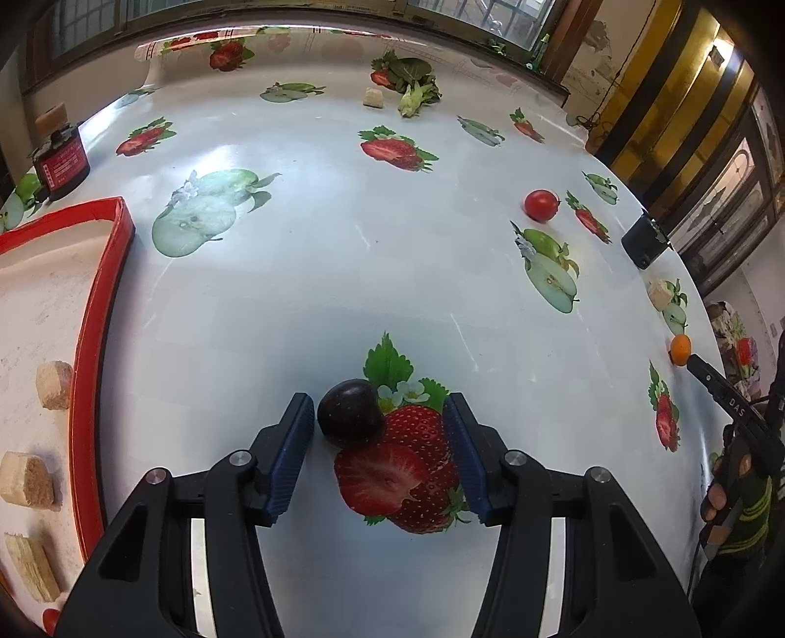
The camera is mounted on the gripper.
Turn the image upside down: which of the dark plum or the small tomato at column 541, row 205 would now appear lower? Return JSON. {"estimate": "the small tomato"}
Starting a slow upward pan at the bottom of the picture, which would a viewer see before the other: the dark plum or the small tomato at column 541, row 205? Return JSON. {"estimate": "the dark plum"}
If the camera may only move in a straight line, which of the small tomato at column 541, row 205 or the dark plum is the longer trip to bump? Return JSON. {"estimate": "the small tomato"}
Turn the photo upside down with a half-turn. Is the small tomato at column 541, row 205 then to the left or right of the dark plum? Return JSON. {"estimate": "left"}
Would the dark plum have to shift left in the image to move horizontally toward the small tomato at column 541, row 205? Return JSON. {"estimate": "no"}
